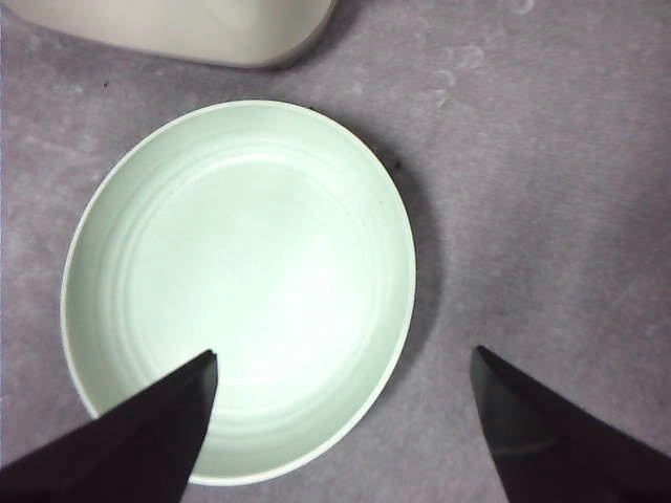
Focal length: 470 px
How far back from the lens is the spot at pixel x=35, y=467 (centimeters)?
7.2 centimetres

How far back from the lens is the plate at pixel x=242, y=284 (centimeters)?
27.0 centimetres

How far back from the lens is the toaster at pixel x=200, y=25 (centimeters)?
24.9 centimetres

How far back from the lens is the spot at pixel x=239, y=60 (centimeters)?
27.4 centimetres

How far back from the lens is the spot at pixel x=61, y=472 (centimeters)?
7.1 centimetres

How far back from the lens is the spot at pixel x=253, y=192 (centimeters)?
28.2 centimetres

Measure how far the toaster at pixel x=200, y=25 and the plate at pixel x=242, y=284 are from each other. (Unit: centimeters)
14.0 centimetres

